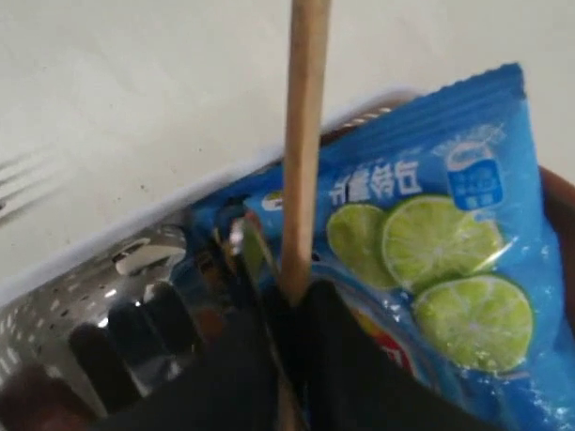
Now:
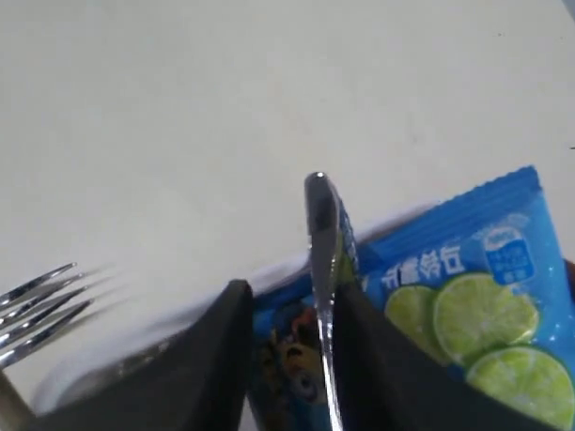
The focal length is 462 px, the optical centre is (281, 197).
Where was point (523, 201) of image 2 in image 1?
[501, 109]
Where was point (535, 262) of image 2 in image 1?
[505, 186]
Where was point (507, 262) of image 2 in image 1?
[472, 185]
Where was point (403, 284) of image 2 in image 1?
[351, 200]
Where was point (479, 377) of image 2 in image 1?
[428, 304]
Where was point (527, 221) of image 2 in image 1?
[502, 136]
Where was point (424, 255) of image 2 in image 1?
[376, 169]
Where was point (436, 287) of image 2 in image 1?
[387, 208]
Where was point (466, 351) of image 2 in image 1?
[416, 279]
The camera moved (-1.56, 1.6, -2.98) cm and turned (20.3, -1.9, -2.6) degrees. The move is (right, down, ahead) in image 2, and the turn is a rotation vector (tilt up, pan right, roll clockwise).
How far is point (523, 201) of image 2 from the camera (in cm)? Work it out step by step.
Match in image 1: (501, 109)
Lens distortion: small
Without the rotation = (501, 109) rotated by (-20.3, 1.9, 2.6) degrees = (520, 285)
Disparity in y = 285 - 201 = 84 px
Pixels from centre = 285 - 197 = 88 px
Depth = (focal length * move down - pixels from centre * move ahead) / disparity = (462 * 1.6 - 88 * (-2.98)) / 84 = (739.2 - (-262.24)) / 84 = 1001.44 / 84 = 11.9 cm
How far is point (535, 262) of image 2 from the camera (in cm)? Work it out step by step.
Match in image 1: (505, 186)
Lens distortion: small
Without the rotation = (505, 186) rotated by (-20.3, 1.9, 2.6) degrees = (535, 369)
Disparity in y = 369 - 262 = 107 px
Pixels from centre = 369 - 197 = 172 px
Depth = (focal length * move down - pixels from centre * move ahead) / disparity = (462 * 1.6 - 172 * (-2.98)) / 107 = (739.2 - (-512.56)) / 107 = 1251.76 / 107 = 11.7 cm
